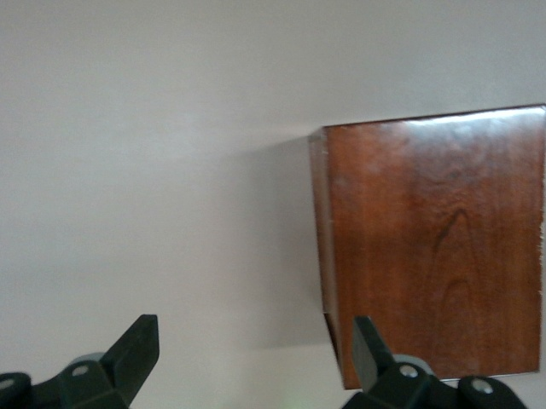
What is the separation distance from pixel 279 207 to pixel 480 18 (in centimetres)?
47.4

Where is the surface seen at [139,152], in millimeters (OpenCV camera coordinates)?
(-250, -102, 604)

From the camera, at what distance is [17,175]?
61.5 cm

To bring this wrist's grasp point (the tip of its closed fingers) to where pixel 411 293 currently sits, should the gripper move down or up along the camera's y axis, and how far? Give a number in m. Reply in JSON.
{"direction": "down", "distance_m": 0.045}

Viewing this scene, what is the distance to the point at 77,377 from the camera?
0.343ft

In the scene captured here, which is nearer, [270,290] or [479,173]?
[479,173]

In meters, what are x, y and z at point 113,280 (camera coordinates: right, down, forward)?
(-0.319, 0.142, 0.644)

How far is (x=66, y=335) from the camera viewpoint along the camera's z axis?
0.664 metres

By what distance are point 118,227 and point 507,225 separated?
2.052 ft

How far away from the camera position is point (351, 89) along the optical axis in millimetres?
580

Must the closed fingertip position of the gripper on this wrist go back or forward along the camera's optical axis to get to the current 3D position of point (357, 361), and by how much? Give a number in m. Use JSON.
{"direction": "back", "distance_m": 0.021}

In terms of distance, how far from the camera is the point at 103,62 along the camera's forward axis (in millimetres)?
580

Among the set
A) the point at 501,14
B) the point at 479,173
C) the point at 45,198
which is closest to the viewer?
the point at 479,173

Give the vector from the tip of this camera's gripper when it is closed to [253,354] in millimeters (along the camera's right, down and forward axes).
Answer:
(-34, 234, 500)

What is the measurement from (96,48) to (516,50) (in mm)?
730

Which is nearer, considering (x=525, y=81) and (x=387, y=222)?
(x=387, y=222)

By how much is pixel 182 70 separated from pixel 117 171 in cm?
22.1

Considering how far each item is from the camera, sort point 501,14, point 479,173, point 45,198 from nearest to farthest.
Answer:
1. point 479,173
2. point 501,14
3. point 45,198

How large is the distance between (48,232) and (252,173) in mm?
412

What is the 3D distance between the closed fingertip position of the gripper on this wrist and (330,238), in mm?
259

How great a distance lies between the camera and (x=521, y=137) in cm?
38.3

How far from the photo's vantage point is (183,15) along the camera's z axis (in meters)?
0.566

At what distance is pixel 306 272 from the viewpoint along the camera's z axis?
634 millimetres

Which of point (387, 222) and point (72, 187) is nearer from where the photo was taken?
point (387, 222)

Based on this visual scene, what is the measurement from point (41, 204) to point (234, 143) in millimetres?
387

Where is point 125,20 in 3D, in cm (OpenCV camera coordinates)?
(-26.0, -32.7, 56.8)

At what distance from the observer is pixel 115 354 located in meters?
0.119
